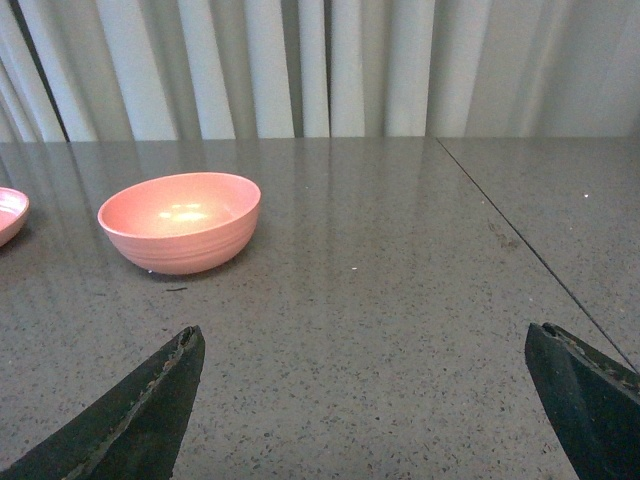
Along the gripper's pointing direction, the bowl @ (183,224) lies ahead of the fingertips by 282 millimeters.
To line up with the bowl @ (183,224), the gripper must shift left.
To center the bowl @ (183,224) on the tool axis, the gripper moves 148 millimeters to the left and 114 millimeters down.
